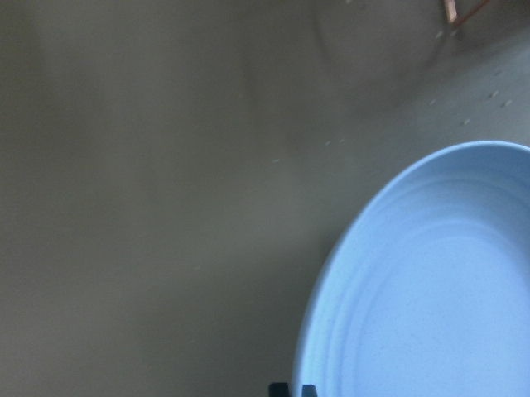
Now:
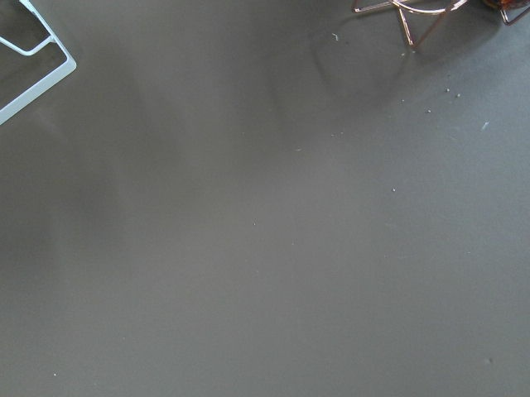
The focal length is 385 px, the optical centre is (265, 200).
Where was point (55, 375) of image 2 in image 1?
out of view
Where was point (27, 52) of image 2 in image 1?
out of view
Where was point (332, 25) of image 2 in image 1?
out of view
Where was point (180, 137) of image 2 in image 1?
[112, 111]
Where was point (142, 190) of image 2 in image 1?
[42, 191]
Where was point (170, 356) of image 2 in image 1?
out of view
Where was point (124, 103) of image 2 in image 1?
[24, 50]
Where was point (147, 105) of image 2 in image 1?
[62, 56]
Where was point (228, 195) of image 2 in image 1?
[182, 208]
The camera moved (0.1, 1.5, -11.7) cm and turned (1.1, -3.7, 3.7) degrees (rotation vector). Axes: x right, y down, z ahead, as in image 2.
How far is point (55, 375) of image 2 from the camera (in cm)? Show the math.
In image 1: out of view, so can't triangulate
Estimated depth ~ 31.2 cm
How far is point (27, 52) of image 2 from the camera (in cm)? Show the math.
In image 1: out of view, so can't triangulate
Estimated depth ~ 32.8 cm
